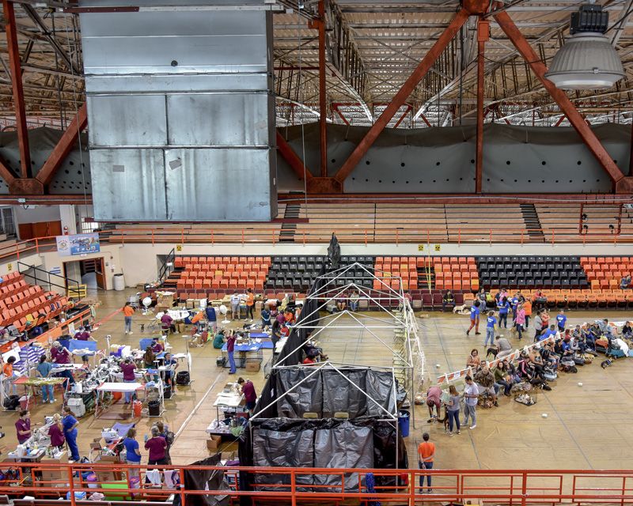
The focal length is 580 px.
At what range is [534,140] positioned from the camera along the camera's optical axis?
376 inches

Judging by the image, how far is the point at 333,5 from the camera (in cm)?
1503

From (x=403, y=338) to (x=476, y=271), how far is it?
8.83m

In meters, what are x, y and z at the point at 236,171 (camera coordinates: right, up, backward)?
(-1.15, 1.19, -8.42)

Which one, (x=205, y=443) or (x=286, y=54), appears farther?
(x=286, y=54)

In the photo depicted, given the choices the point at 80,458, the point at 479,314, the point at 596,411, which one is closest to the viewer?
the point at 80,458

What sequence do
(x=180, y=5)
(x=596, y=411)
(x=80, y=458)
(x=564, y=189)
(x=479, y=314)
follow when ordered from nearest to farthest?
(x=180, y=5)
(x=564, y=189)
(x=80, y=458)
(x=596, y=411)
(x=479, y=314)

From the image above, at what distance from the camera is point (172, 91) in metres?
8.20

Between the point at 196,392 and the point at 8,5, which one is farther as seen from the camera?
the point at 196,392

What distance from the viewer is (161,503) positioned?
993 centimetres

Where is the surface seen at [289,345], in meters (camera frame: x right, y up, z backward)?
(-0.72, -2.49, -15.70)

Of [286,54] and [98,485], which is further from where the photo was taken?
[286,54]

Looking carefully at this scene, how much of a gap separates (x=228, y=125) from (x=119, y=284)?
22.4 m

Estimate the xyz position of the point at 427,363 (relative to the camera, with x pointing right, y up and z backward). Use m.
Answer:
(3.51, -3.48, -18.31)

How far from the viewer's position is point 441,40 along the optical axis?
8.92 meters

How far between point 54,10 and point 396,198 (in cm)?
628

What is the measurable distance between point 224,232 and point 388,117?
22.2 m

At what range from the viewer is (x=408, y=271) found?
2639 cm

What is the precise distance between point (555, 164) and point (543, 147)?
352mm

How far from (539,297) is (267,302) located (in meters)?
11.0

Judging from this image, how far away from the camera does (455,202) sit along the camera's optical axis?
30.6 feet

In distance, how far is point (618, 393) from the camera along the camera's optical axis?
15.8m

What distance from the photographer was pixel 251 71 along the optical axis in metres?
8.09
